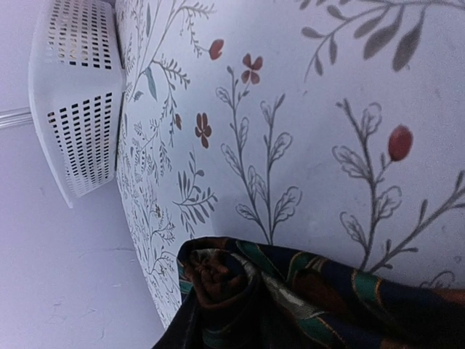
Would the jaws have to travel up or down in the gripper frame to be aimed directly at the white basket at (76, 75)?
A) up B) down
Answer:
A)
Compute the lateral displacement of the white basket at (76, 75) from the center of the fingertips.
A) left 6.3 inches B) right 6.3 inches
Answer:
A)
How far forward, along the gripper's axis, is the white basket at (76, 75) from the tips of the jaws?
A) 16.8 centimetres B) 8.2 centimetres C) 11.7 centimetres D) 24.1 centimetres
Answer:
A)
